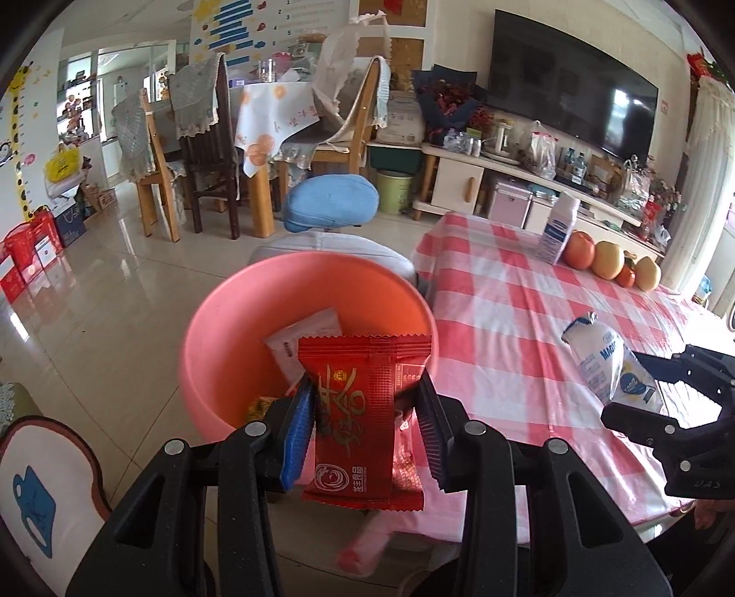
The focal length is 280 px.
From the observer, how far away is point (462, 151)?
124.6cm

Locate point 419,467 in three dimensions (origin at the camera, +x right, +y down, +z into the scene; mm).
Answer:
(37, 123, 185)

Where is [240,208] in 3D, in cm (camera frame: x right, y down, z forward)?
(-78.5, -57.6, 151.9)

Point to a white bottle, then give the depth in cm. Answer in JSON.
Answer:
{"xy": [558, 230], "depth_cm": 40.5}

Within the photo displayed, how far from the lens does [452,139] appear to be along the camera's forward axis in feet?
3.995

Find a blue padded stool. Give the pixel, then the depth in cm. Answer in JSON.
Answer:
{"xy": [331, 202], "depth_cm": 63.4}

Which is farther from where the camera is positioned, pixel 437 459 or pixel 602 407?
pixel 602 407

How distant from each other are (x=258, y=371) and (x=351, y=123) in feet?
4.026

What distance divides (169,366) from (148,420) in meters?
0.211

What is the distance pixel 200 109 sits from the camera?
79.4 centimetres

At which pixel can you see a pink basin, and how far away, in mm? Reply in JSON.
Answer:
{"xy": [221, 331], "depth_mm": 246}

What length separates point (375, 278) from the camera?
0.287m

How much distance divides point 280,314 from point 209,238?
4.370 ft

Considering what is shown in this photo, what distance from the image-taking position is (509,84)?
3.608ft

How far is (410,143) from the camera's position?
138.4 cm

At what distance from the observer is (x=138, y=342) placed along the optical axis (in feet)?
2.593

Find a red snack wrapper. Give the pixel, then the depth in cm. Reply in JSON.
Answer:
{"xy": [363, 413], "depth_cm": 9.6}

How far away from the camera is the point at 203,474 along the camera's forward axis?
61 millimetres

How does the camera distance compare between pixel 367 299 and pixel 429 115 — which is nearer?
pixel 367 299

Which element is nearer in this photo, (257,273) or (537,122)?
(257,273)

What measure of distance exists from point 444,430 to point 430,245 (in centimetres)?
61.9
